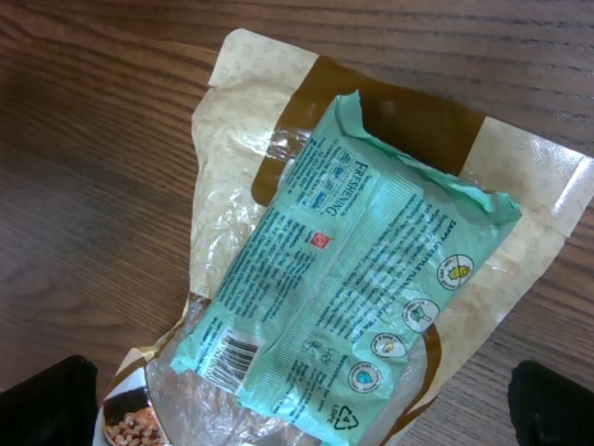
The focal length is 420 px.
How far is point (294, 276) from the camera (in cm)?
14.4
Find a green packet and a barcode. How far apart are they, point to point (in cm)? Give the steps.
Green packet: pixel (376, 235), depth ~ 13.7 cm
Barcode: pixel (231, 362), depth ~ 15.1 cm
Difference in the image plane ~ 6.8 cm
Depth difference = 15.1 - 13.7 = 1.4 cm
Distance = sqrt(difference in the image plane**2 + depth difference**2) = sqrt(6.8**2 + 1.4**2) = 6.9 cm
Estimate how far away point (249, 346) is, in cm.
15.0
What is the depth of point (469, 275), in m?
0.137
